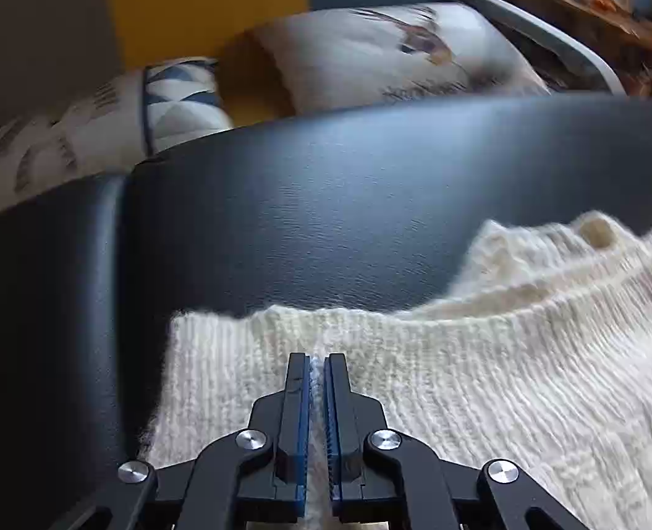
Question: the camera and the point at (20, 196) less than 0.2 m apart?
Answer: No.

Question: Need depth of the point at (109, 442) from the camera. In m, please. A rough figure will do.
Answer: 0.14 m.

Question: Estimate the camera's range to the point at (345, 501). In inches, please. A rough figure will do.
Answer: 3 in.

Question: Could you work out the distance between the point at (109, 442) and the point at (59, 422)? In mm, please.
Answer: 35 mm.

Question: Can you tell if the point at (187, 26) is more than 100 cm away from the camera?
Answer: No.

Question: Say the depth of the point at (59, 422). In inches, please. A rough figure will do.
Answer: 6 in.

